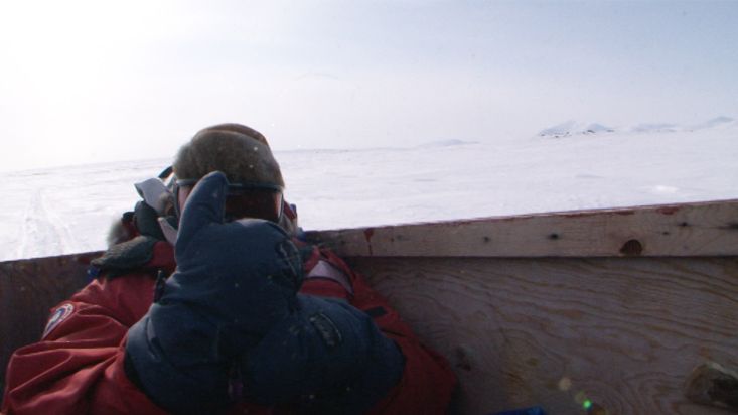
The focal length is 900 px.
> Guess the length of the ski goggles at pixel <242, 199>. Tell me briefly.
21 cm or so.
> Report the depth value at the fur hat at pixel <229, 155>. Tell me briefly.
Around 174 cm.
